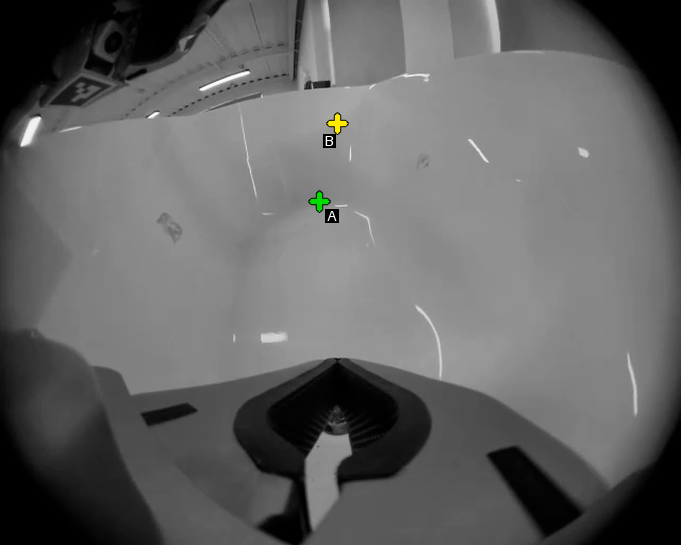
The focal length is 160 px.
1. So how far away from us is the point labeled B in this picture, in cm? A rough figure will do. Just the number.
37
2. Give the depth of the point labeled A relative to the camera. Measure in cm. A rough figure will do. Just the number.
54
